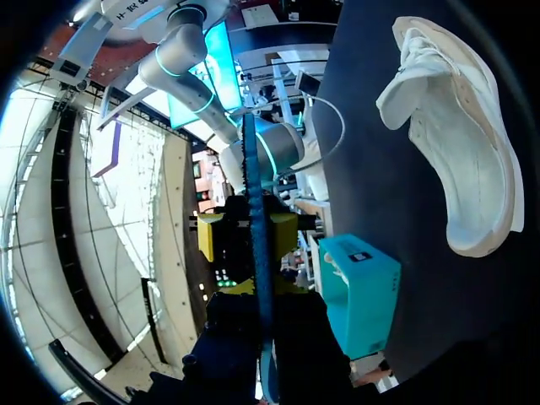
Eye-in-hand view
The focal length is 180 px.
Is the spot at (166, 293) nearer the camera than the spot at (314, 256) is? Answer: no
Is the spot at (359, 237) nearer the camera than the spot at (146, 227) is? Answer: yes
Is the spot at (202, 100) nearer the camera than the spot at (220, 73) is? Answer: yes
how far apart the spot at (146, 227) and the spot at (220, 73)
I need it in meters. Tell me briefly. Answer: Approximately 5.01 meters.
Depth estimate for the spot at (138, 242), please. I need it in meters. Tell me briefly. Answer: Estimated at 4.19 meters.
